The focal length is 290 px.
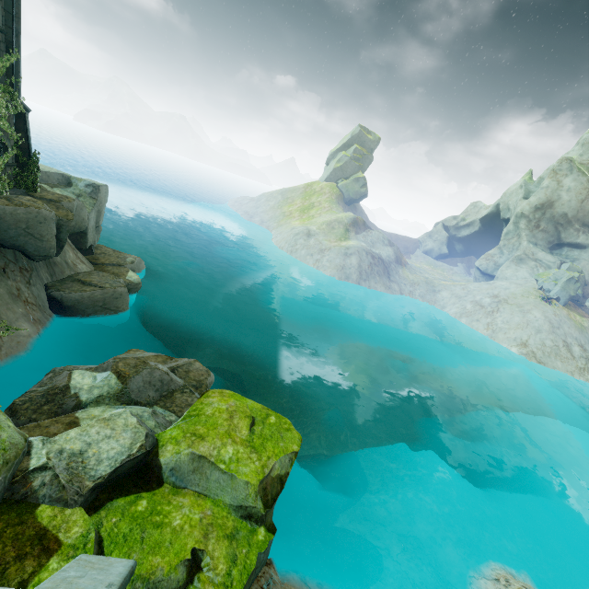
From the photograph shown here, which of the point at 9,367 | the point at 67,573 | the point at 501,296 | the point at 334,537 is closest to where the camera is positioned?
the point at 67,573

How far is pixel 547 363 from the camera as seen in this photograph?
3444 centimetres

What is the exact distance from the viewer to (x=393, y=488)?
13.5 metres

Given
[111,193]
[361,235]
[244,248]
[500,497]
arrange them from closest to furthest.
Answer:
1. [500,497]
2. [361,235]
3. [244,248]
4. [111,193]

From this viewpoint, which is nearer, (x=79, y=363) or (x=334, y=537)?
(x=334, y=537)

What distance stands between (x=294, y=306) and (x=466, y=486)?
2408 cm

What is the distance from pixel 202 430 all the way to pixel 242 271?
35637 mm

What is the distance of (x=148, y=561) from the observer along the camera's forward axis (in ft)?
18.4

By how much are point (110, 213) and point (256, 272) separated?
32674mm

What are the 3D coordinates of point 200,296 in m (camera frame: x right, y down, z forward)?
(-12.08, 0.29, 37.72)

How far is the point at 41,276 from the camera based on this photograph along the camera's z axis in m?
14.7

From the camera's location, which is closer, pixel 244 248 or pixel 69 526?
pixel 69 526

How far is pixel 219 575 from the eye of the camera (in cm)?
591

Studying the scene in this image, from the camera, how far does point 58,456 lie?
622 cm

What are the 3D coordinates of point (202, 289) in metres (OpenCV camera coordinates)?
(-11.93, -0.66, 38.38)

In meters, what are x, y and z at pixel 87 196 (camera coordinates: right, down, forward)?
(-14.50, -6.88, 20.67)

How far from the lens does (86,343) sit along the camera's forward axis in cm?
1585

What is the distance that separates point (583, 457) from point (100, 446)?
29.0 metres

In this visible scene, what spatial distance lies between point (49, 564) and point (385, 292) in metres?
41.1

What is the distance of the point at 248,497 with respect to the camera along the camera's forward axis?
718 centimetres

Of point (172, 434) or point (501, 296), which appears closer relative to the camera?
point (172, 434)

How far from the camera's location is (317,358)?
104 feet

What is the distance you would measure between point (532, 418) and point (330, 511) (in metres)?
22.5
